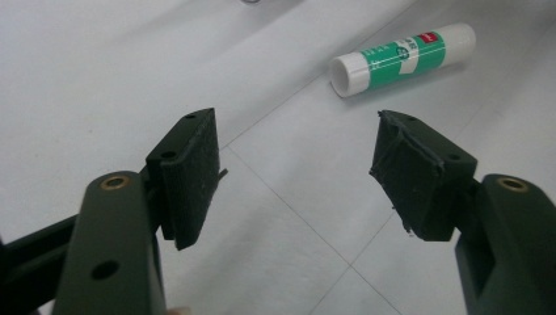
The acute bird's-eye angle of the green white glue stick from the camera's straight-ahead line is 69°.
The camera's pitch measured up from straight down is 29°.
